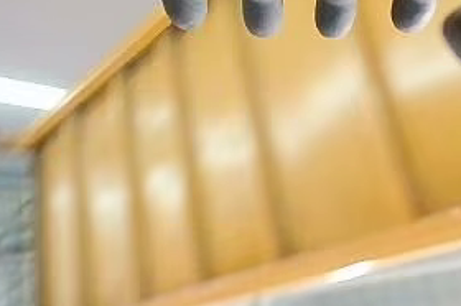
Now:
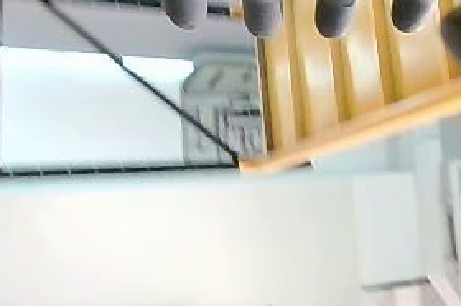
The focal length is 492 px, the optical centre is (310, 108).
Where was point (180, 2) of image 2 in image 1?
on the gripper
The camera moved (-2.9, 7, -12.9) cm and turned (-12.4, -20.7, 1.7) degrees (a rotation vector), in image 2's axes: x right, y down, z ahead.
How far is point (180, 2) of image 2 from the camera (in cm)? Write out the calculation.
In image 1: it moves with the camera, so can't triangulate
Estimated depth ≈ 16.8 cm
